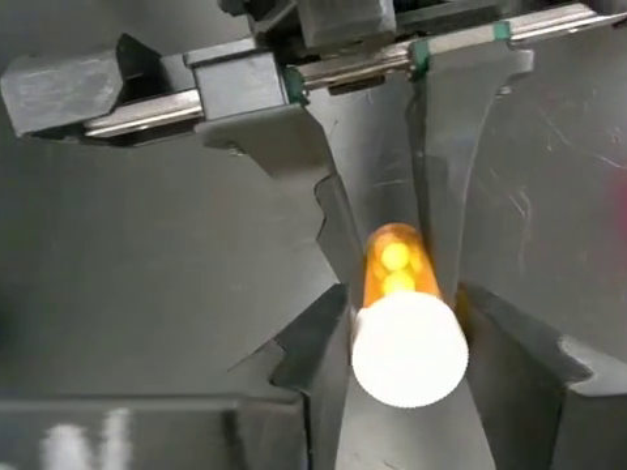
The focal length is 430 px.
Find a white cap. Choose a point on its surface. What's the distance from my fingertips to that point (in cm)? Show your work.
Where the fingertips would meet: at (411, 305), depth ~ 10.9 cm
White cap: at (409, 357), depth ~ 9.0 cm
Ahead = object depth - fingertip depth = 9.0 - 10.9 = -1.9 cm
Right of the fingertips ~ -0.2 cm
Down from the fingertips ~ 0.8 cm
Straight-line distance = sqrt(ahead**2 + right**2 + down**2) = sqrt((-1.9)**2 + (-0.2)**2 + 0.8**2) = 2.1 cm
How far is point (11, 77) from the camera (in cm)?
9.8
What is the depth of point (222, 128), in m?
0.102
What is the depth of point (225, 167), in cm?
29.8
